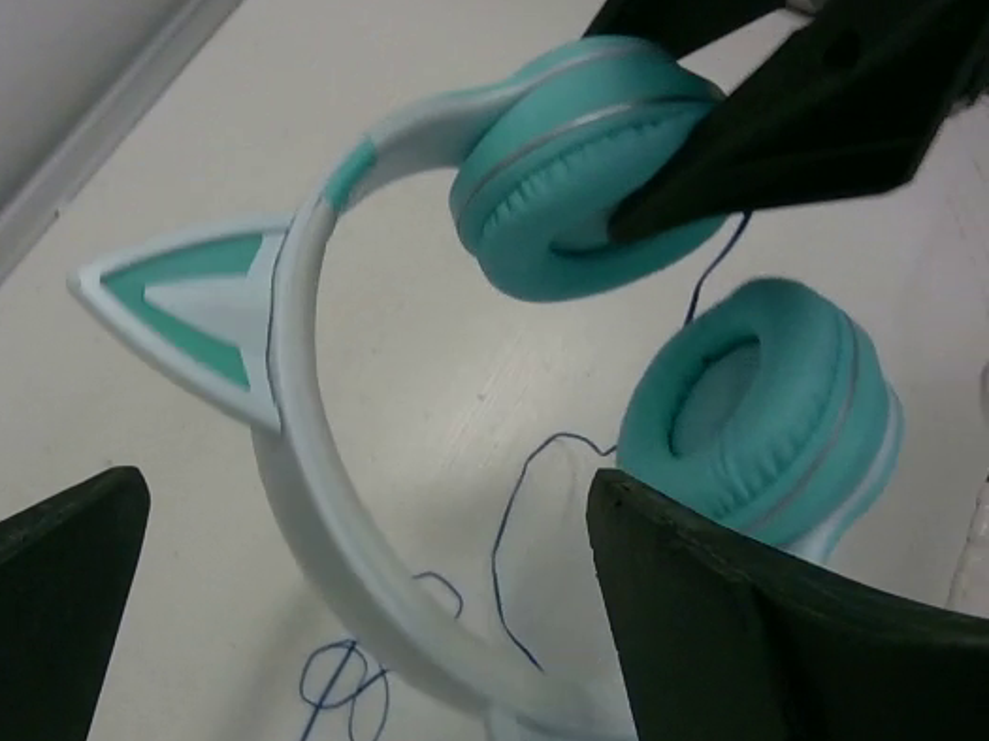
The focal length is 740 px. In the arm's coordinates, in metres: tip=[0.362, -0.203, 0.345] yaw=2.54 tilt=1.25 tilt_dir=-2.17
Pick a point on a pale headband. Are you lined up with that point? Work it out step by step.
Pale headband: pixel (330, 543)
Where the gripper would land if lowered vertically: (362, 484)
Gap right in the image ≈ -0.006 m
Gap up in the image ≈ -0.012 m
Image right, in the arm's axes = (cos(yaw), sin(yaw)) = (cos(2.54), sin(2.54)) = (-0.824, 0.566)
Image up, in the arm's axes = (-sin(yaw), cos(yaw)) = (-0.566, -0.824)
Move = gap right × image right + gap up × image up = -0.006 × (-0.824, 0.566) + (-0.012) × (-0.566, -0.824) = (0.012, 0.006) m
Target = tip + move = (0.362, -0.203) + (0.012, 0.006) = (0.374, -0.197) m
Length of the move = √(0.012² + 0.006²) = 0.013 m
Lined up (within 0.02 m)? 0.013 < 0.02, so yes
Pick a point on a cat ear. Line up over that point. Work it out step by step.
Cat ear: pixel (189, 308)
Where the gripper would land if lowered vertically: (362, 484)
Gap right in the image ≈ -0.036 m
Gap up in the image ≈ 0.035 m
Image right, in the arm's axes = (cos(yaw), sin(yaw)) = (cos(2.54), sin(2.54)) = (-0.824, 0.566)
Image up, in the arm's axes = (-sin(yaw), cos(yaw)) = (-0.566, -0.824)
Move = gap right × image right + gap up × image up = -0.036 × (-0.824, 0.566) + 0.035 × (-0.566, -0.824) = (0.010, -0.049) m
Target = tip + move = (0.362, -0.203) + (0.010, -0.049) = (0.372, -0.252) m
Length of the move = √(0.010² + (-0.049)²) = 0.050 m
Lined up already (within 0.02 m)? 0.050 ≥ 0.02, so no
